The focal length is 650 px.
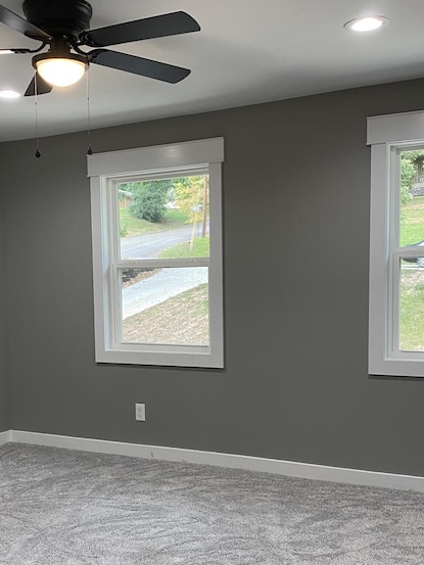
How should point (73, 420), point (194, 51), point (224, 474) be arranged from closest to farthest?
point (194, 51), point (224, 474), point (73, 420)

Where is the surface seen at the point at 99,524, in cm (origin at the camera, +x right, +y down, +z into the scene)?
(-59, 128, 334)

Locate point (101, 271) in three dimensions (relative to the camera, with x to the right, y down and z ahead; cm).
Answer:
(-83, -8, 487)

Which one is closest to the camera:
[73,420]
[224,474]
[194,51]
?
[194,51]

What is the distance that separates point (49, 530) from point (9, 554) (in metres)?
0.31

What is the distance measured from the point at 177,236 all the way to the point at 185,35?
1.85 m

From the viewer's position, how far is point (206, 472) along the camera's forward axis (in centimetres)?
428

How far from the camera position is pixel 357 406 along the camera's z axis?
160 inches

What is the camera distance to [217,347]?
445 cm

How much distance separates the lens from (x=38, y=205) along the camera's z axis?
16.8 feet

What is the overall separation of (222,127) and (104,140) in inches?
37.3

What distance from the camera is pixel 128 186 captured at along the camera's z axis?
491 cm

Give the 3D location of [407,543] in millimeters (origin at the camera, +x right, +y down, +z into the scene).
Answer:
(938, 1252, 3088)

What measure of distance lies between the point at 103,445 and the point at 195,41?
9.81 ft

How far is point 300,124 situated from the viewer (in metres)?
4.20

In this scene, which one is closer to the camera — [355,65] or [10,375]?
[355,65]

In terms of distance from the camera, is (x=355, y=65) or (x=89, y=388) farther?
(x=89, y=388)

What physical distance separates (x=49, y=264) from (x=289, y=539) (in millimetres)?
2908

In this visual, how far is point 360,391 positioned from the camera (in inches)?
159

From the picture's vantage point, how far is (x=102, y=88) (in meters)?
3.81

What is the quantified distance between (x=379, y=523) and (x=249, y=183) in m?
2.24

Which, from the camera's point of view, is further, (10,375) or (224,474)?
(10,375)

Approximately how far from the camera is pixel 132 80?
3.65m
